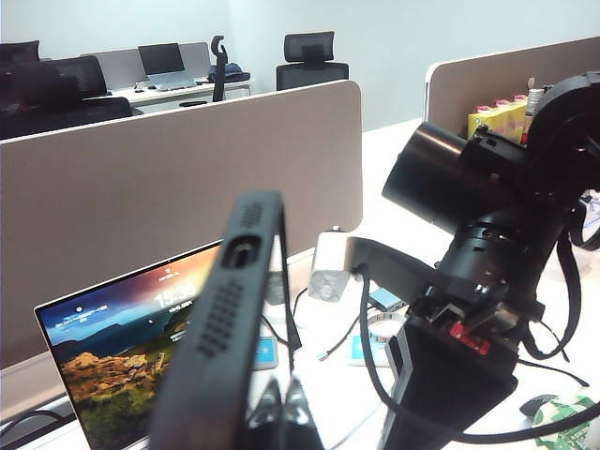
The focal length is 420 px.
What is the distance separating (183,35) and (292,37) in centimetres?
265.8

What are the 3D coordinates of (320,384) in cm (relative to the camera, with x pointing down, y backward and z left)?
(21.6, -58.0, -1.7)

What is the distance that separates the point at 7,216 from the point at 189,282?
0.847 feet

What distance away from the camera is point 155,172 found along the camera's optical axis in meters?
0.658

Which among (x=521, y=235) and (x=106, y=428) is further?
(x=106, y=428)

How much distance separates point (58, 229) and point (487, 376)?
59.9 centimetres

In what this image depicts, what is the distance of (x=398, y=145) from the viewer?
1652 mm

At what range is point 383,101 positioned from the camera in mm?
3043

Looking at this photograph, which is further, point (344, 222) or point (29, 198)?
point (344, 222)

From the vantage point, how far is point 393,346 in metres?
0.274

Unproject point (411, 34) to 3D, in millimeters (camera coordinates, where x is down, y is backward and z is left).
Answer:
(-1202, -2679, -646)

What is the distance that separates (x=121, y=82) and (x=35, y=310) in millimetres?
4093

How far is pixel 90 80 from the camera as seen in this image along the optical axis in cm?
180.8

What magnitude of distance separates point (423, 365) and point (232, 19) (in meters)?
5.066

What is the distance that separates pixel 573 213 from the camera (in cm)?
27.0

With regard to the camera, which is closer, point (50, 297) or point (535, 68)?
point (50, 297)

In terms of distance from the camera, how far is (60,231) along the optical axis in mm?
612

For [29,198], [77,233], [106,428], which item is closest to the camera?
[106,428]

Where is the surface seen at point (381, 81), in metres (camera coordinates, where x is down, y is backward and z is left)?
(-1.023, -3.010, -0.516)

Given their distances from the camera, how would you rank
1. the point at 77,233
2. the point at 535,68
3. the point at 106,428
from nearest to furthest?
the point at 106,428
the point at 77,233
the point at 535,68

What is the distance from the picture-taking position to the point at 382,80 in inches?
117.80

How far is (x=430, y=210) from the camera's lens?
11.50 inches

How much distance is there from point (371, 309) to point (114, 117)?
156.0cm
